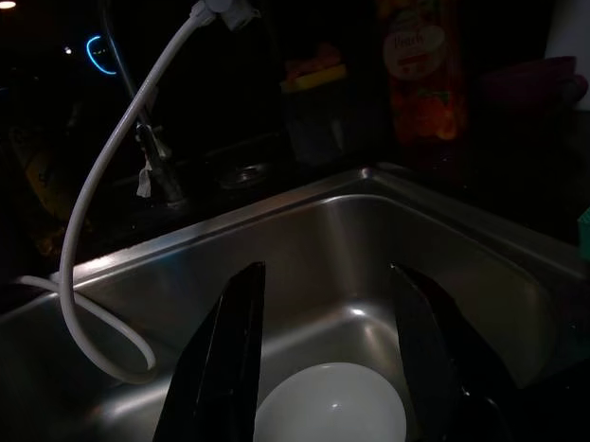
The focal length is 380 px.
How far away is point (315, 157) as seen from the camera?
539 mm

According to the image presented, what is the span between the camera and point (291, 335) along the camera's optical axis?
20.49 inches

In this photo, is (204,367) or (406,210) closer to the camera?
(204,367)

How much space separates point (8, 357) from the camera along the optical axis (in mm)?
431

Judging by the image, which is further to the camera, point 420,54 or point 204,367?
point 420,54

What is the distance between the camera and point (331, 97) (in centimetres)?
50.7

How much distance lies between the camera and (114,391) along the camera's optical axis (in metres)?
0.496

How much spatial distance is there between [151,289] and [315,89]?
1.086 feet

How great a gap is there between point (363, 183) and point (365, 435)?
0.973 ft

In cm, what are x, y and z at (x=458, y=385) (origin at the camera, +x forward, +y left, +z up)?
(6.7, -2.9, -2.9)

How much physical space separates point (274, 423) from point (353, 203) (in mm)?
273

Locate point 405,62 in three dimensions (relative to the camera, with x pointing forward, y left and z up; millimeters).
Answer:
(454, -133, 190)

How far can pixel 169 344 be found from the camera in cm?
49.9

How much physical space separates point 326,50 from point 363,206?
0.219m

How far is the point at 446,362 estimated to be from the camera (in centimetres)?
7.2

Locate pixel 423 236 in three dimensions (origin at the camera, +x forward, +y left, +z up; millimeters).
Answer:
(399, -134, -15)

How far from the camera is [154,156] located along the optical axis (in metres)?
0.465

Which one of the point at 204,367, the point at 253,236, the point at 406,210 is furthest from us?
the point at 253,236

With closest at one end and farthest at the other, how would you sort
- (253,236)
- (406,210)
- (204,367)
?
1. (204,367)
2. (406,210)
3. (253,236)

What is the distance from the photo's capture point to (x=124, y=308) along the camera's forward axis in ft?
1.555

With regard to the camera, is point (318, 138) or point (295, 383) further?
point (318, 138)

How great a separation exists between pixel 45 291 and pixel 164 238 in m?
0.148

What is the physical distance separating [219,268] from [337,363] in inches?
7.34
